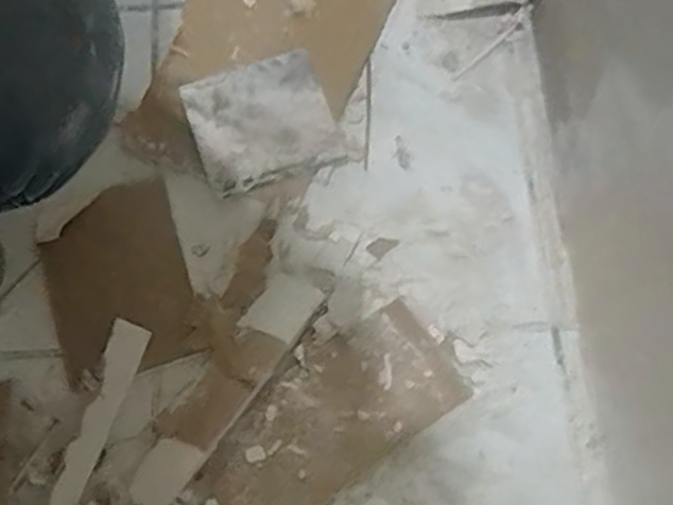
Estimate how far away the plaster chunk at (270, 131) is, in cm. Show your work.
Edge pixels: (207, 179), (350, 133)
Real span ≈ 12.2 cm
Apparent span = √((350 − 207)² + (179 − 133)²) = 150 px
Focal length ≈ 740 px
Depth = focal length × real span ÷ apparent span = 740 × 12.2 ÷ 150 = 60.2 cm
